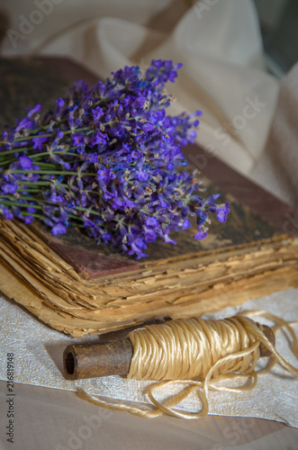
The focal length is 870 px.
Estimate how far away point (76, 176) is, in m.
0.427
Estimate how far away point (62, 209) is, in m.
0.436
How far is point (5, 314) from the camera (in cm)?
43.9
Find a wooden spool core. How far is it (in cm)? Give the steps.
Location: (113, 357)
Opposite edges: (63, 363), (274, 339)
Size in the image = sqrt((274 - 63)^2 + (363 - 339)^2) = 212 px
Actual size ≈ 10.0 cm
Distance = focal length * actual size / size in the image = 870 * 10.0 / 212 = 41.0 cm
